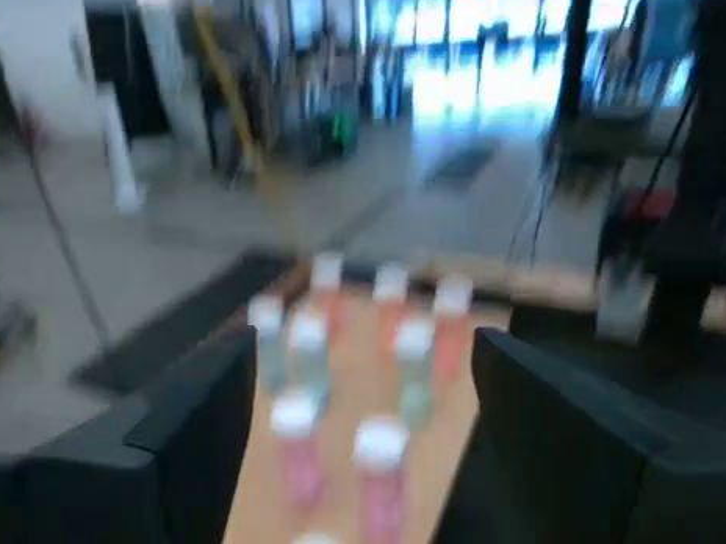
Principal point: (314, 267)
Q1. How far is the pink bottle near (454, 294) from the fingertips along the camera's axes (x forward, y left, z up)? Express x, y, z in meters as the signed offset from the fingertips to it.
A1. (0.277, -0.097, -0.001)

